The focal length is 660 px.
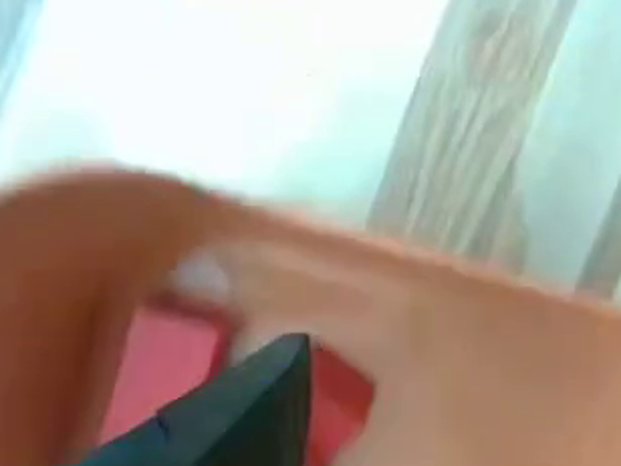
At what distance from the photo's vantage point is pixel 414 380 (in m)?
0.255

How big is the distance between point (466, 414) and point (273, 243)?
102 mm

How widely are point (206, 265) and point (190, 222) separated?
18mm

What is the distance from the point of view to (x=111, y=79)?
24.5cm

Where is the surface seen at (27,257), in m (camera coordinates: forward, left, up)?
(0.181, 0.072, -0.006)

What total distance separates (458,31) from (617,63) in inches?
2.61

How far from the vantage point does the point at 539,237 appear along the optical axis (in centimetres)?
25.4

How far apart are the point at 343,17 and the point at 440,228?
8.7 cm

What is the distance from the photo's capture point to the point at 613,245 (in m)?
0.255

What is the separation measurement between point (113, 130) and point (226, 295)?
0.072m

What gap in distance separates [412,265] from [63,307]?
0.401 feet

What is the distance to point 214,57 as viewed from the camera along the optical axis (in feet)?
0.801

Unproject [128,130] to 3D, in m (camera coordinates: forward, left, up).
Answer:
(0.247, 0.064, 0.037)

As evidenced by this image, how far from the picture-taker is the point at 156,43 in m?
0.243

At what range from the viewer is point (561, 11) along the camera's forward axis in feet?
0.799

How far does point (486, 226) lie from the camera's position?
253 millimetres

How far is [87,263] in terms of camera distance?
0.726 ft

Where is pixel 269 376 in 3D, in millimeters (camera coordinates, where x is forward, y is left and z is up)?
(88, 5, -19)
